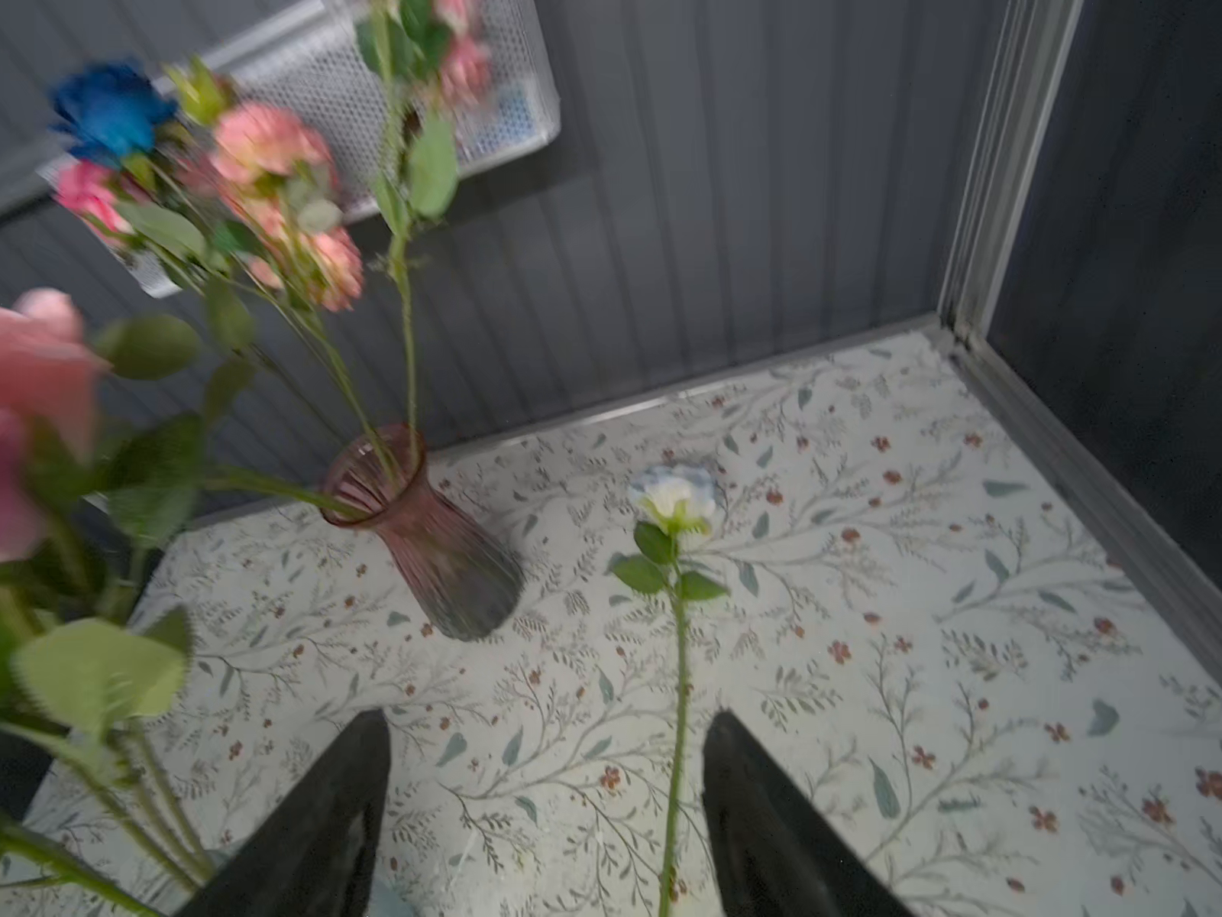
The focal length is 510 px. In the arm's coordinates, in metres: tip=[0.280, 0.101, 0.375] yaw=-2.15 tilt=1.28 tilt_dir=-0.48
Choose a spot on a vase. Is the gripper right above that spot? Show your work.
Vase: at (457, 568)
Where the gripper would land: below the image
Error right in the image ≈ -0.170 m
Error up in the image ≈ 0.231 m
Image right, in the arm's axes = (cos(yaw), sin(yaw)) = (cos(-2.15), sin(-2.15)) = (-0.547, -0.837)
Image up, in the arm's axes = (-sin(yaw), cos(yaw)) = (0.837, -0.547)
Move = error right × image right + error up × image up = -0.170 × (-0.547, -0.837) + 0.231 × (0.837, -0.547) = (0.286, 0.016) m
New position = tip + move = (0.280, 0.101) + (0.286, 0.016) = (0.566, 0.117) m
Length of the move = √(0.286² + 0.016²) = 0.286 m
Lined up (within 0.02 m)? 0.286 ≥ 0.02, so no
